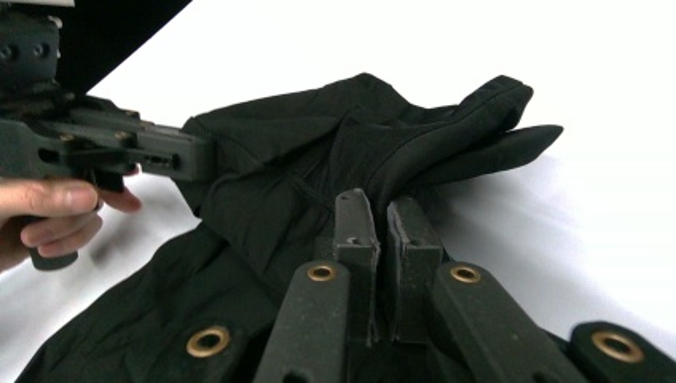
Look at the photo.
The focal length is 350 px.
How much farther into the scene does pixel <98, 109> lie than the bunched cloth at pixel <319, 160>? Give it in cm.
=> 3.5
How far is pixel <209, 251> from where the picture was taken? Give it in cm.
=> 21.0
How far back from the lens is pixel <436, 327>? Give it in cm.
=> 6.6
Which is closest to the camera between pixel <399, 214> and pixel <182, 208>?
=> pixel <399, 214>
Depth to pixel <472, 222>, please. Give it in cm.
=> 16.6
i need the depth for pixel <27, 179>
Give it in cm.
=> 17.4
